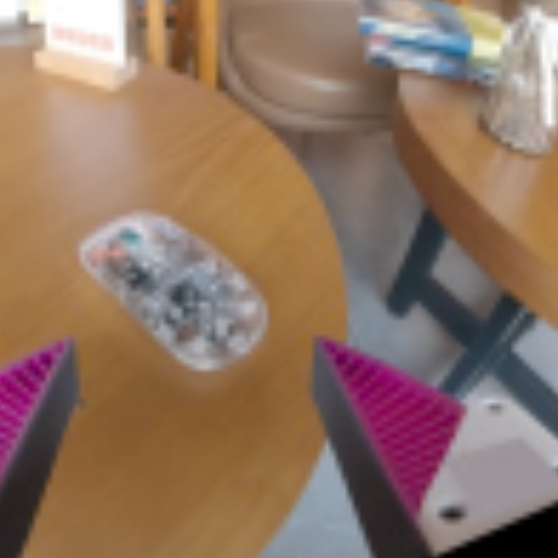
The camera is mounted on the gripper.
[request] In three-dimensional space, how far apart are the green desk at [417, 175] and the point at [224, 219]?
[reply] No green desk in view, so I can't say.
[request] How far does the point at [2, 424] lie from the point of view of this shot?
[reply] The point at [2, 424] is at a depth of 10.1 centimeters.
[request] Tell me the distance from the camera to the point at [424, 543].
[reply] The distance between the camera and the point at [424, 543] comes out to 7.2 centimeters.
